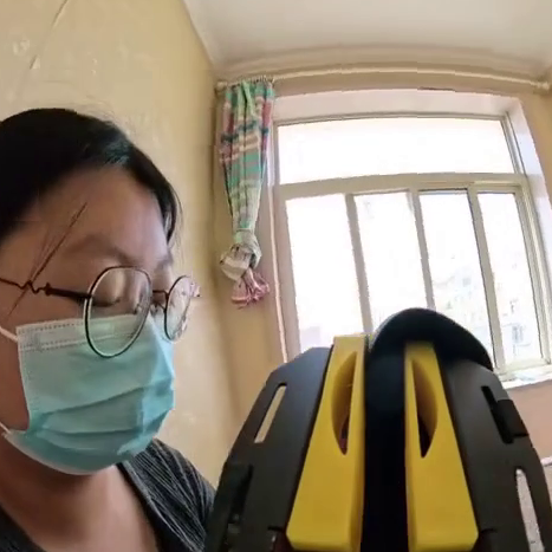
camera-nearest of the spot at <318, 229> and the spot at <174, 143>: the spot at <174, 143>
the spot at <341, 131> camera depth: 2.31 m
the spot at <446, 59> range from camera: 1.94 m
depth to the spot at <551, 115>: 1.77 m
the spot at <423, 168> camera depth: 2.12 m
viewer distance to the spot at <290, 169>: 2.31 m
